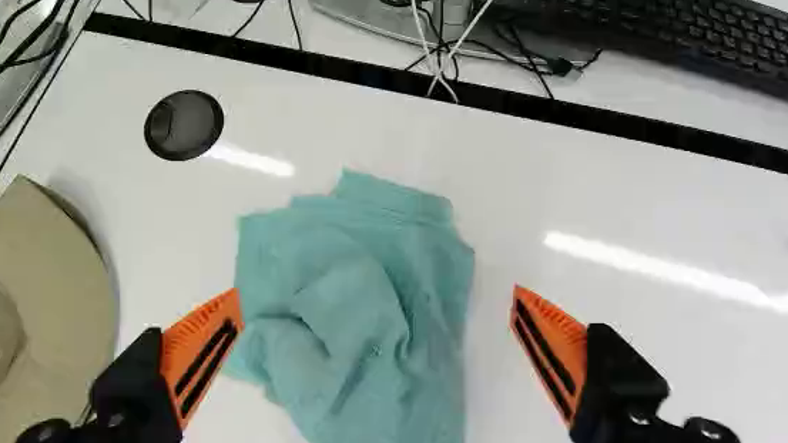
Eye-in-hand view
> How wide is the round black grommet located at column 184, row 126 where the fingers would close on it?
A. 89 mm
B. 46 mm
A
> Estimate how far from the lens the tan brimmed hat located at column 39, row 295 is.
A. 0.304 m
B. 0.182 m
A
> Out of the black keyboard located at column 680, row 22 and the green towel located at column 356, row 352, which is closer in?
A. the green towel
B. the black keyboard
A
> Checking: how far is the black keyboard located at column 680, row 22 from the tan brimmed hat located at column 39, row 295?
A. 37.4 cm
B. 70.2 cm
B
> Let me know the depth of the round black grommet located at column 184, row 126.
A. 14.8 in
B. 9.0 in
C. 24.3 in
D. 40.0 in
A
